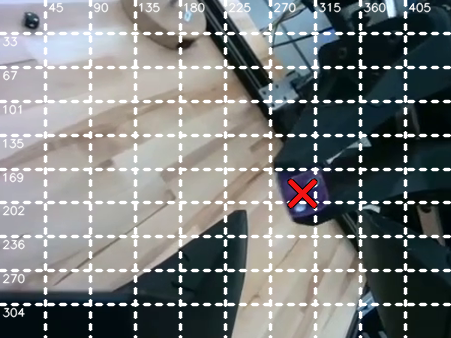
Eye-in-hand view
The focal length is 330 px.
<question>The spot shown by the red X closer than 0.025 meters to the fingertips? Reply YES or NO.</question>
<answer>YES</answer>
